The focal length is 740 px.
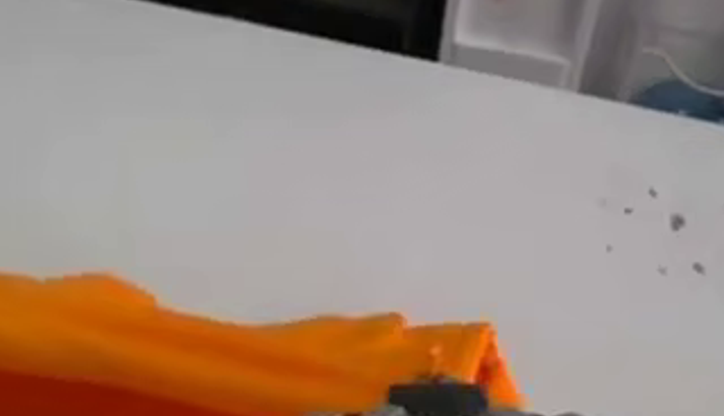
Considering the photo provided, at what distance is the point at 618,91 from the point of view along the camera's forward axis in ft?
5.86

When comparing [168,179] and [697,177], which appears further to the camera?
[697,177]

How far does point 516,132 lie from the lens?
1.659 ft

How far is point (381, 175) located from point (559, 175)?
115mm

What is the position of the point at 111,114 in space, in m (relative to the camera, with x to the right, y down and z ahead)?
(-0.159, -0.060, 0.481)

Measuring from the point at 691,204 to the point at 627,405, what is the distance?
0.608 feet

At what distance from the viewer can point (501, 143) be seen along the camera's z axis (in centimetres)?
49.2

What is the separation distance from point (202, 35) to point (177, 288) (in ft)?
0.99

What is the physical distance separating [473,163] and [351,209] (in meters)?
0.10

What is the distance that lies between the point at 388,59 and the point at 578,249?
25.4cm

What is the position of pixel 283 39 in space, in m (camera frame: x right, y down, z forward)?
(-0.062, -0.135, 0.601)

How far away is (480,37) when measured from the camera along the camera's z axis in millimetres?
1549

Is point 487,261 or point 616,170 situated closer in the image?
point 487,261

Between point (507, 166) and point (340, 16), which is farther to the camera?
point (340, 16)

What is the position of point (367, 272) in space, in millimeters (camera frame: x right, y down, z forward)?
(3, 32, 372)

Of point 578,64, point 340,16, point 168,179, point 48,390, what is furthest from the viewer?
point 340,16

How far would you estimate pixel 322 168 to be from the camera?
1.467 feet

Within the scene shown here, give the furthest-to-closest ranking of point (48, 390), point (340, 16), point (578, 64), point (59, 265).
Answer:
point (340, 16) → point (578, 64) → point (59, 265) → point (48, 390)

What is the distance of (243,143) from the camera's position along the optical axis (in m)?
0.47

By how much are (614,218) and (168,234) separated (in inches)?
9.92

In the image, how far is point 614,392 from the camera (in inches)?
12.50

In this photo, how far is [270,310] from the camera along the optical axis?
344 mm

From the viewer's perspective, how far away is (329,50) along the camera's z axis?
591 mm
